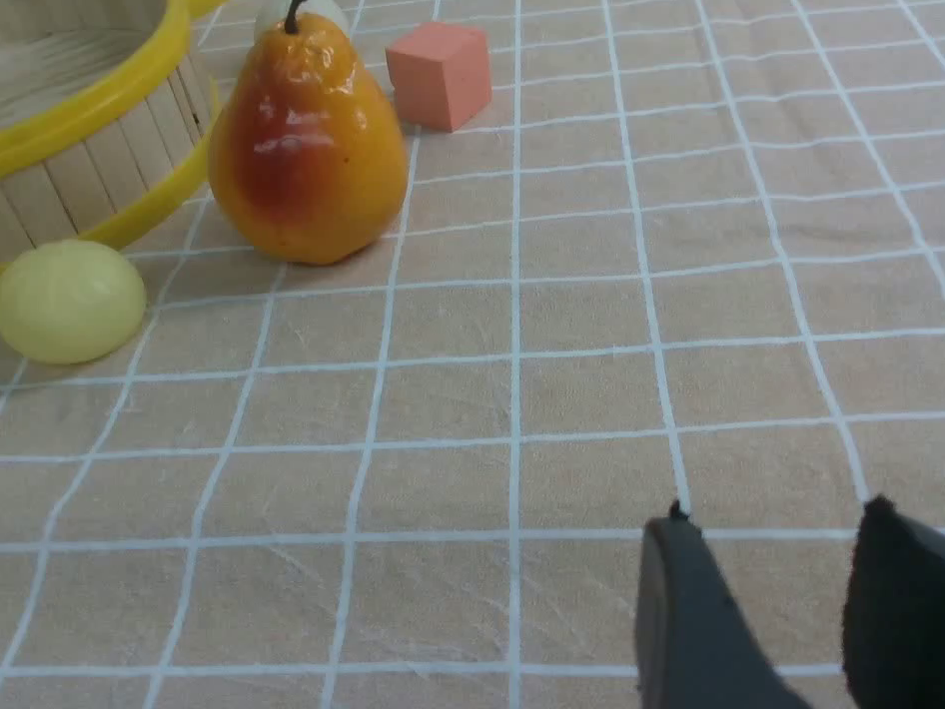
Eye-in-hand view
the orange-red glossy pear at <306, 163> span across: 8 centimetres.
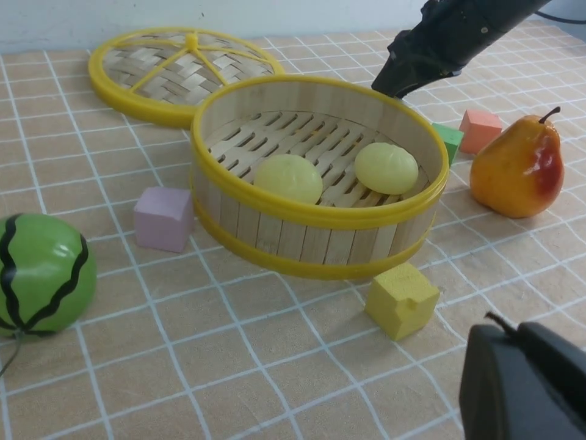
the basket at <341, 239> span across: 20 centimetres.
